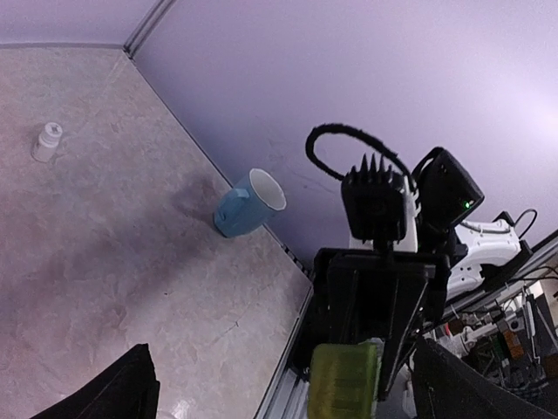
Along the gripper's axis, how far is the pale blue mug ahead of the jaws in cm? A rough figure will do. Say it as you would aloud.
Thirty-six centimetres

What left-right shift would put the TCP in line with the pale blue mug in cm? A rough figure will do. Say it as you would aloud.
Left by three centimetres

